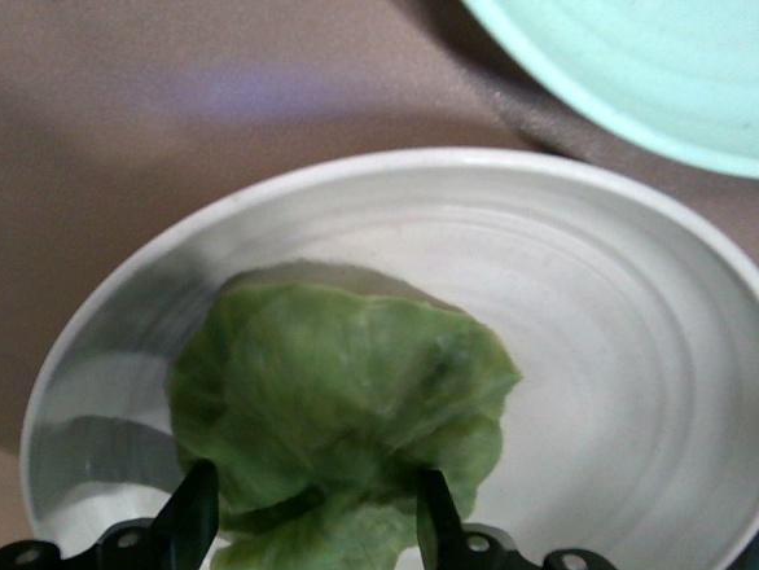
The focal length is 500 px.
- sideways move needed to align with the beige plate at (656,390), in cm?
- Right by 9.6 centimetres.
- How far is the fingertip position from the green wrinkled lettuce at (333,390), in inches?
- 2.5 inches.
